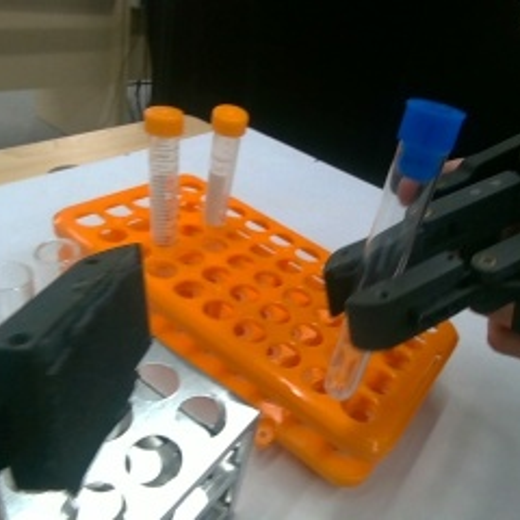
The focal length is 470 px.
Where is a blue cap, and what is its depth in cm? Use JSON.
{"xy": [432, 120], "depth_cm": 12.6}
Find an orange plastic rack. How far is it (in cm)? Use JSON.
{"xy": [241, 319], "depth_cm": 25.4}
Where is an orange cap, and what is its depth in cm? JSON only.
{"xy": [228, 115], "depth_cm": 27.7}
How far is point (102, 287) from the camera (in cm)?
8.2
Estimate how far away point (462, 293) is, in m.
0.149
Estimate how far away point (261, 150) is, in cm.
58.2
